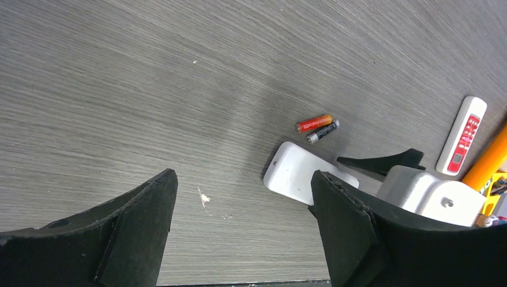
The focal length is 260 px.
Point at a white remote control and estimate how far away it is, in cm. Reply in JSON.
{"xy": [472, 110], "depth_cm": 41.5}
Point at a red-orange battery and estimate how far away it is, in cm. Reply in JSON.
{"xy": [323, 121], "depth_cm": 28.4}
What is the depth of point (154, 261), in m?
0.111
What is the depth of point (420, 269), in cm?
6.0
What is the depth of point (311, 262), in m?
0.358
